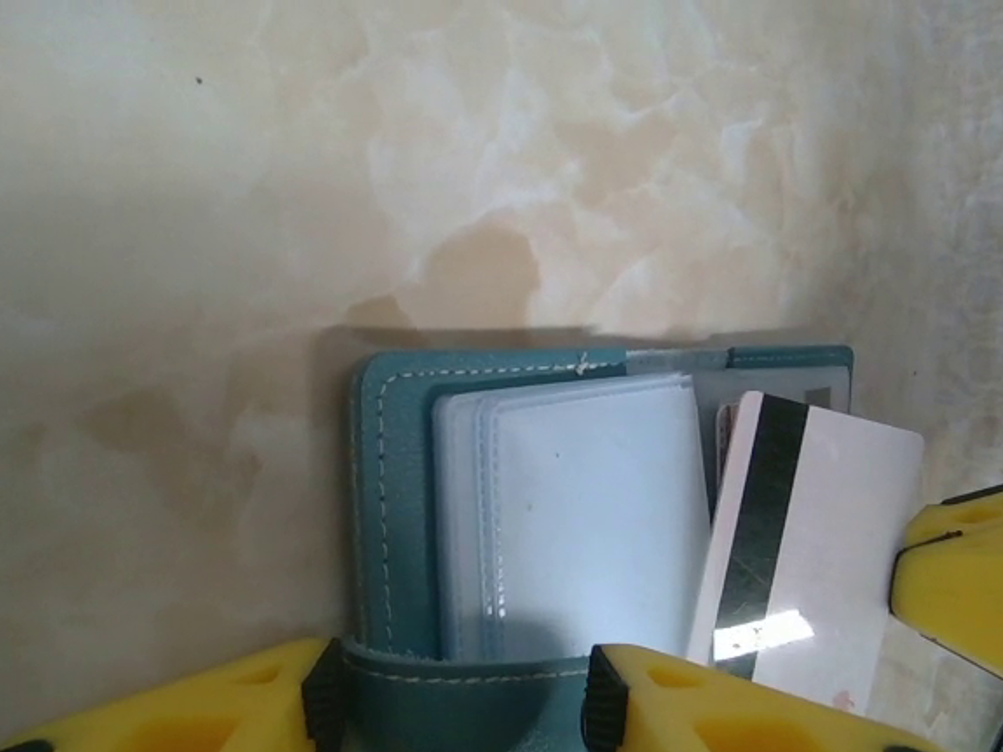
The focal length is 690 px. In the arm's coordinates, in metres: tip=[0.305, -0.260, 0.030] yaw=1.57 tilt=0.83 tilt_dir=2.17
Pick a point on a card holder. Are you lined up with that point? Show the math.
Card holder: pixel (395, 526)
Going straight down, the gripper lands at: (467, 675)
Offset right in the picture: about -0.006 m
Offset up in the picture: about 0.020 m
Picture right, in the arm's axes = (cos(yaw), sin(yaw)) = (cos(1.57), sin(1.57)) = (0.001, 1.000)
Picture up, in the arm's axes = (-sin(yaw), cos(yaw)) = (-1.000, 0.001)
Move = offset right * picture right + offset up * picture up = -0.006 * (0.001, 1.000) + 0.020 * (-1.000, 0.001) = (-0.020, -0.006) m
New position = tip + move = (0.305, -0.260) + (-0.020, -0.006) = (0.285, -0.266) m
Length of the move = sqrt((-0.020)^2 + (-0.006)^2) = 0.021 m
Lined up (within 0.02 m)? 0.021 >= 0.02, so no
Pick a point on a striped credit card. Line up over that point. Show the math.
Striped credit card: pixel (822, 526)
Going straight down, the gripper lands at: (467, 675)
Offset right in the picture: about 0.090 m
Offset up in the picture: about 0.012 m
Picture right, in the arm's axes = (cos(yaw), sin(yaw)) = (cos(1.57), sin(1.57)) = (0.001, 1.000)
Picture up, in the arm's axes = (-sin(yaw), cos(yaw)) = (-1.000, 0.001)
Move = offset right * picture right + offset up * picture up = 0.090 * (0.001, 1.000) + 0.012 * (-1.000, 0.001) = (-0.012, 0.090) m
New position = tip + move = (0.305, -0.260) + (-0.012, 0.090) = (0.293, -0.170) m
Length of the move = sqrt((-0.012)^2 + 0.090^2) = 0.091 m
Already lined up (within 0.02 m)? 0.091 >= 0.02, so no
